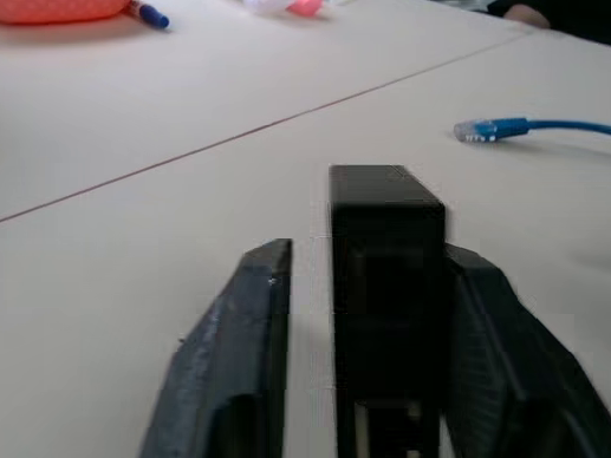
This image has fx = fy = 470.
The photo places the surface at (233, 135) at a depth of 258 mm.
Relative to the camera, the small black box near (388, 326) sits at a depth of 77 mm.
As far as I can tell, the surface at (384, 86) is 347 mm from the camera.
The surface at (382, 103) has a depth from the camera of 320 mm.
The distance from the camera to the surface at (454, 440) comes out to 76 mm.
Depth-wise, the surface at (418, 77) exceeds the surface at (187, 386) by 312 mm.
